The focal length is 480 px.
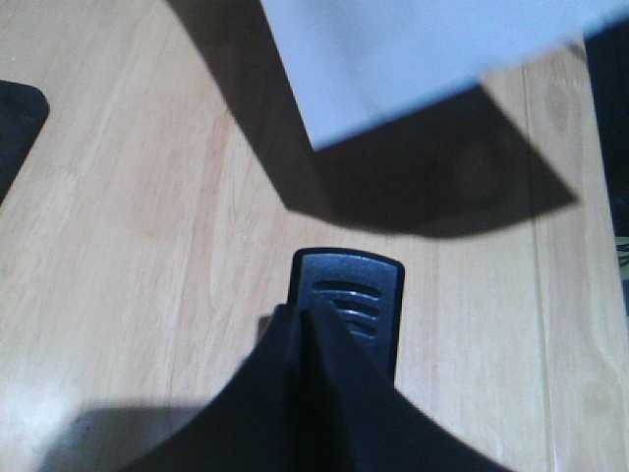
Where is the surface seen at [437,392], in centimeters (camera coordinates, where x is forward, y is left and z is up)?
(19.9, -5.5, -7.2)

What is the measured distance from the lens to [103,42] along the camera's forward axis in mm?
282

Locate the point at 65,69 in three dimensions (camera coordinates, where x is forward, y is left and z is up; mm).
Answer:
(273, 132, 82)

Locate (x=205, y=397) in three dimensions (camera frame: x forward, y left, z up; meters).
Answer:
(0.195, 0.038, -0.072)

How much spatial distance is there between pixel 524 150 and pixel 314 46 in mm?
132

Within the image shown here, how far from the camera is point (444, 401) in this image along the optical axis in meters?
0.198

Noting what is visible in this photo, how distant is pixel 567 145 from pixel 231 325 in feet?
0.636

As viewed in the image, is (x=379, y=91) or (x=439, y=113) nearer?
(x=379, y=91)

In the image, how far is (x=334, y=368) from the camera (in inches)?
3.40

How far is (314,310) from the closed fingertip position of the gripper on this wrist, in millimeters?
14

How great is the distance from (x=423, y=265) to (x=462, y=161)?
0.206ft

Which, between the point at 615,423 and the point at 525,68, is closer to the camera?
the point at 615,423

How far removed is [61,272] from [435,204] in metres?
0.177

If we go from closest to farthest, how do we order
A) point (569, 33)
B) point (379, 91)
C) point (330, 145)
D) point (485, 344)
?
point (569, 33)
point (379, 91)
point (485, 344)
point (330, 145)

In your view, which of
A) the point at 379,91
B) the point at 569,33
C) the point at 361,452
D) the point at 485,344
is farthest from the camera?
the point at 485,344

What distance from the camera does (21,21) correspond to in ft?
0.951

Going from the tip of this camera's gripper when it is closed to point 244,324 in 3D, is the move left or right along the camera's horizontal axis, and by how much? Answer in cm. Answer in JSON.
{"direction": "left", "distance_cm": 2.5}

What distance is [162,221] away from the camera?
23.1 centimetres

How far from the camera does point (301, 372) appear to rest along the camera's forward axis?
0.100m

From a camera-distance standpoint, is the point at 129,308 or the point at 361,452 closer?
the point at 361,452

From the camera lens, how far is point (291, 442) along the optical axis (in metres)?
0.065

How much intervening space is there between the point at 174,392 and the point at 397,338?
10.7cm

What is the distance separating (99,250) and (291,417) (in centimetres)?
18.0

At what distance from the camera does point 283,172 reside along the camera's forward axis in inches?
9.61

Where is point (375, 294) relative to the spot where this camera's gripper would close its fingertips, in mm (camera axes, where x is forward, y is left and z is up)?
(7, -19, 10)

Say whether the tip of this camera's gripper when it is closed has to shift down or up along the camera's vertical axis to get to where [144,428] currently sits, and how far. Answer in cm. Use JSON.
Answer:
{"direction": "down", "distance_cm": 5.2}

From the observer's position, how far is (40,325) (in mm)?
211
